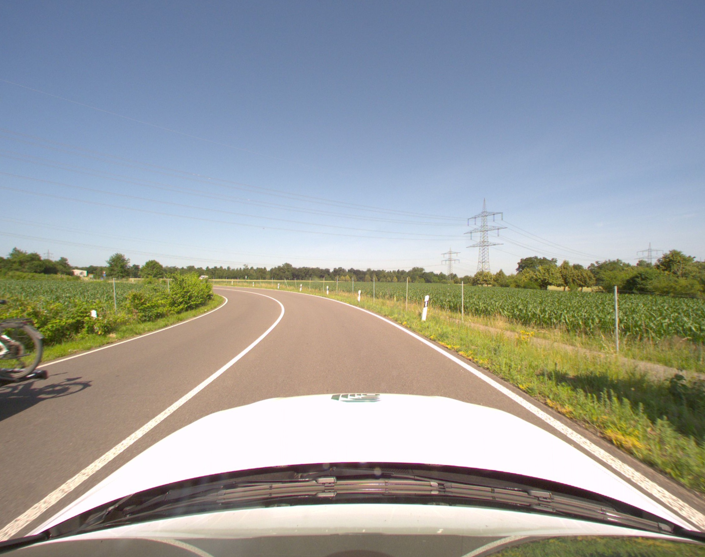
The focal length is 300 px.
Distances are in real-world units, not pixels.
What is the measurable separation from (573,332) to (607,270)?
136 ft

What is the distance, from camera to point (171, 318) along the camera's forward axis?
14478 millimetres

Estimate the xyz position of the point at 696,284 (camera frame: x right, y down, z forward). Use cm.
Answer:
(3394, 58, 2967)

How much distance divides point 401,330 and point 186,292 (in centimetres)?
1532

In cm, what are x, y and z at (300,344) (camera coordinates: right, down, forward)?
(-131, 164, 746)

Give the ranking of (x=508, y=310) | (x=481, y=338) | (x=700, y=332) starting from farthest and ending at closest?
(x=508, y=310), (x=700, y=332), (x=481, y=338)

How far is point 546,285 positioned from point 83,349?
273 feet

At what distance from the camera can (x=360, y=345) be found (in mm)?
7291

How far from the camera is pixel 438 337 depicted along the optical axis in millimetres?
7565

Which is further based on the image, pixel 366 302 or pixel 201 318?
pixel 366 302

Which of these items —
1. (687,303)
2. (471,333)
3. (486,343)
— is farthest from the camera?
(687,303)

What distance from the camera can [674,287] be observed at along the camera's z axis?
33.0 metres

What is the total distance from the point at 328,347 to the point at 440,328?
3.05m

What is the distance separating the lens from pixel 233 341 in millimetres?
8187

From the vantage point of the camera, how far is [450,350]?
6408 mm

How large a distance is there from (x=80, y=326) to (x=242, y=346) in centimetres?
339

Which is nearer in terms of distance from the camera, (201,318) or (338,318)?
(338,318)

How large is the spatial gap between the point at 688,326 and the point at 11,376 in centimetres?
1822

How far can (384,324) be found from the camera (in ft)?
34.2

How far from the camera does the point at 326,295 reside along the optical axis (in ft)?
93.3

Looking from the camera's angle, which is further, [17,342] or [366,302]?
[366,302]

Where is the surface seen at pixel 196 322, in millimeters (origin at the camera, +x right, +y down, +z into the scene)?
(-6945, 1931, 13211)

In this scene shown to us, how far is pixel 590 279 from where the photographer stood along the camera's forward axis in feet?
247
